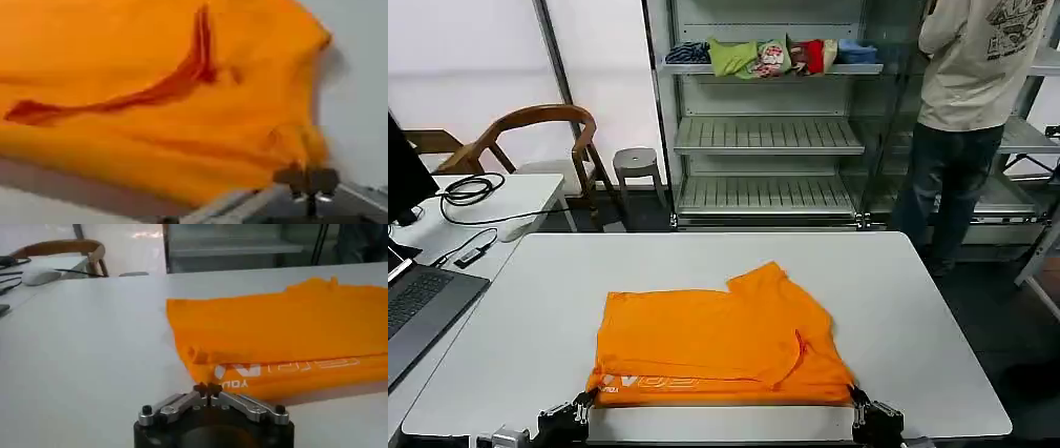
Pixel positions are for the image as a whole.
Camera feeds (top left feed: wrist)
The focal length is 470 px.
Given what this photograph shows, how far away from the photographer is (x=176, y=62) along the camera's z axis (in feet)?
1.139

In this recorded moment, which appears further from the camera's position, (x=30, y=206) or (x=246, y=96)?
(x=246, y=96)

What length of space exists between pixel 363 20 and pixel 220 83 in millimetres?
195

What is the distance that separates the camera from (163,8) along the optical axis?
431 millimetres

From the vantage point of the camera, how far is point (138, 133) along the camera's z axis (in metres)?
0.284

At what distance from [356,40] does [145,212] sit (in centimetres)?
25.3

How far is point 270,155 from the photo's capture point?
0.820ft

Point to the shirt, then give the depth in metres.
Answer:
(50, 50), 0.370 metres

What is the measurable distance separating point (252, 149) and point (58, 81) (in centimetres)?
14.8

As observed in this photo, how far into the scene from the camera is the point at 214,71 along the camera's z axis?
34.1cm

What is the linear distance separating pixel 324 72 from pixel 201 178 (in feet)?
0.524

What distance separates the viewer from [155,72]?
337 mm

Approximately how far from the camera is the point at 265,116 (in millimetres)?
291

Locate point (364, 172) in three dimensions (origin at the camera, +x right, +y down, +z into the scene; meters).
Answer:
(0.099, 0.036, 0.261)

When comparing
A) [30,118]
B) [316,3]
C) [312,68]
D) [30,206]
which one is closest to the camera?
[30,206]

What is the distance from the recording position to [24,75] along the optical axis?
33.7 centimetres

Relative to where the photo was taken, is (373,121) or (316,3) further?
(316,3)

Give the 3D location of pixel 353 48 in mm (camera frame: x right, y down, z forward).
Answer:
(138, -54, 386)
